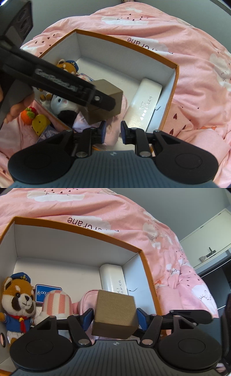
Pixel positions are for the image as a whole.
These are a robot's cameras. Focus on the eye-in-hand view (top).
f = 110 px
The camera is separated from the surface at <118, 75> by 32.0 centimeters.
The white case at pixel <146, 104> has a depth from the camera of 24.8 centimeters.
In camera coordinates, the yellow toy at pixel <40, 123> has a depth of 23.8 centimeters.
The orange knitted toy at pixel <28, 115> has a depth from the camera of 22.1 centimeters.
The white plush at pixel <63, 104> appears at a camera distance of 20.7 centimeters.
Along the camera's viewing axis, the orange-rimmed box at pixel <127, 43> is 22.6 centimeters out.
